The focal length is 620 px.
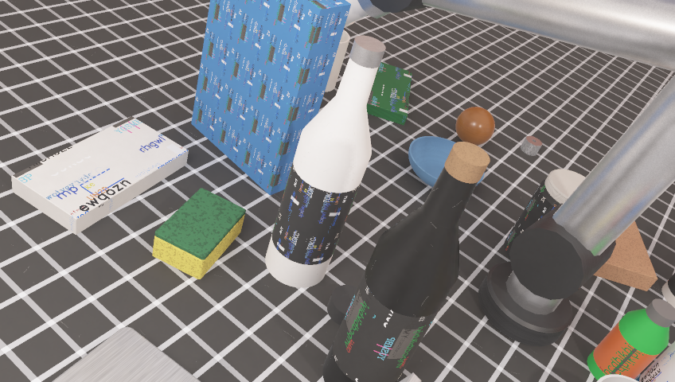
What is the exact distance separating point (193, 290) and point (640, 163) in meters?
0.481

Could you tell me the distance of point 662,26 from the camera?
1.833ft

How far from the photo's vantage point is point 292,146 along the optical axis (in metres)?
0.801

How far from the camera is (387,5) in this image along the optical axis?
75.8 centimetres

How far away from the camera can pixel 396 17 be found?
1.439 meters

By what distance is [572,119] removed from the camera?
1.280 metres

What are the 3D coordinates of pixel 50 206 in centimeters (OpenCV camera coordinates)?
(-32.1, 1.7, 69.2)

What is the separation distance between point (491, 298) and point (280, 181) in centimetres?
31.2

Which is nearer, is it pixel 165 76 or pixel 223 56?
pixel 223 56

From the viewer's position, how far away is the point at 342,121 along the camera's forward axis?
1.969 ft

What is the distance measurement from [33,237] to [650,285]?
82.0cm

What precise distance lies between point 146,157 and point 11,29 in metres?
0.388

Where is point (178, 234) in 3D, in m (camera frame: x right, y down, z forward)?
(-0.176, 0.048, 0.684)

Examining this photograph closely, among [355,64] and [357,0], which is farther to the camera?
[357,0]

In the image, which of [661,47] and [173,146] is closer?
[661,47]

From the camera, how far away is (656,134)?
0.587 metres

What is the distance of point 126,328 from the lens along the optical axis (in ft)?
1.997

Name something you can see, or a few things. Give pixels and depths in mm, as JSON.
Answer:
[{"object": "sponge", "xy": [198, 233], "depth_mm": 694}, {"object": "box", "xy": [265, 79], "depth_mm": 767}, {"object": "ball", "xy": [475, 126], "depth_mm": 1041}, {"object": "bottle", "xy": [634, 341], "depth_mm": 697}]
